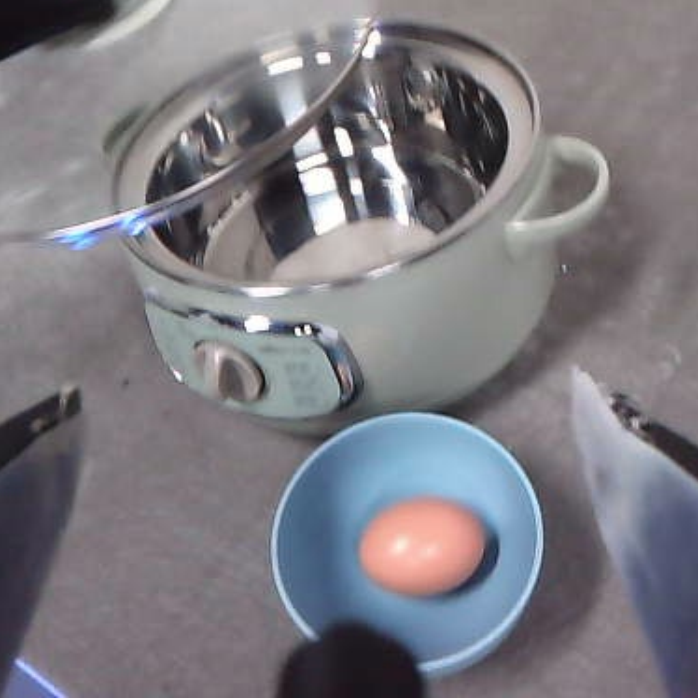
[request] Looking at this photo, which side of the lid holds the egg at [424, 545], left or right?
[reply] right
[request] Facing the camera, which way do I nudge the egg at [424, 545] so it gets nearer the lid, my left or right?
[reply] right
[request] Sweeping upward from the bottom border of the picture, would the egg at [424, 545] be reached before the lid?
[reply] yes
